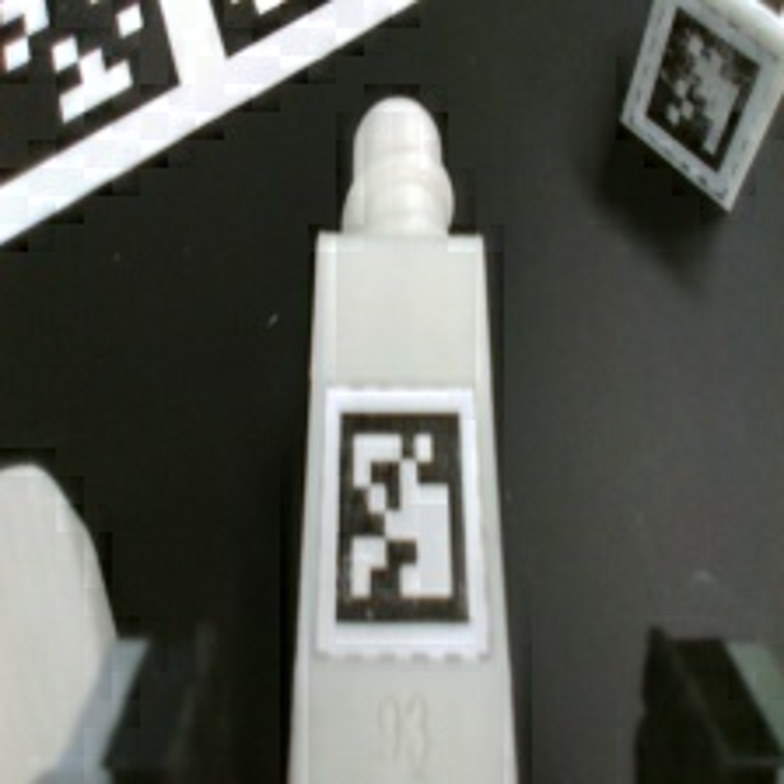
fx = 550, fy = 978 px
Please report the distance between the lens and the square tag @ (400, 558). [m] Roughly 0.082 m
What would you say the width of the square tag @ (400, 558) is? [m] Roughly 0.023 m
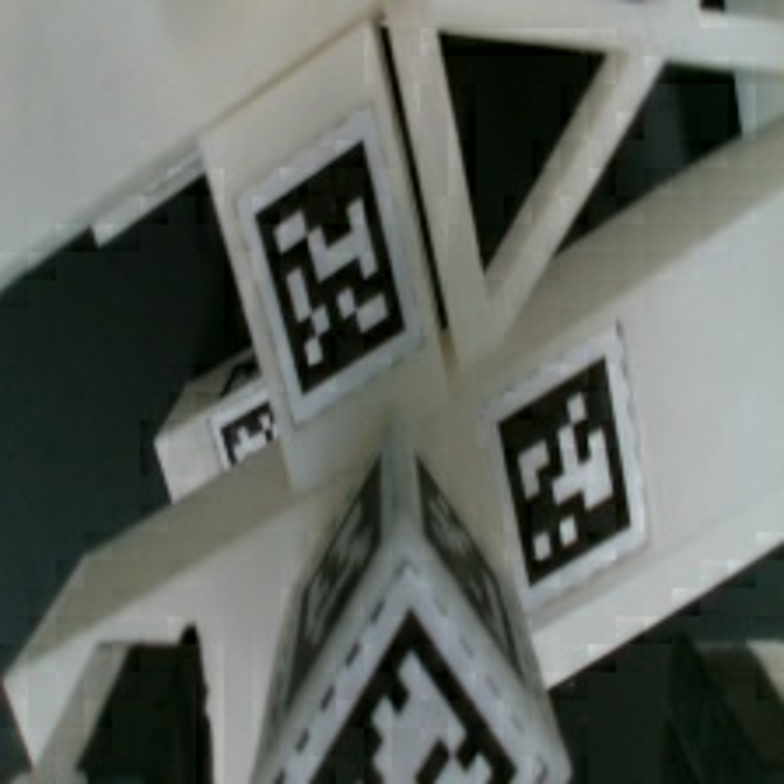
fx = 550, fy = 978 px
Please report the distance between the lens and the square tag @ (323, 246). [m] Roughly 0.097 m
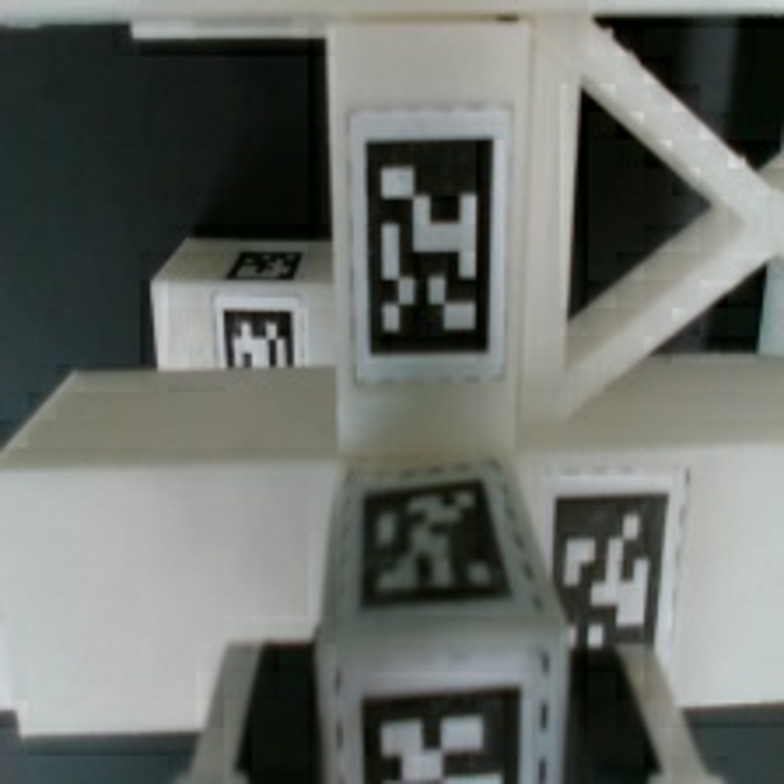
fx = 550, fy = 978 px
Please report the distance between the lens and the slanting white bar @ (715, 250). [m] Roughly 0.097 m
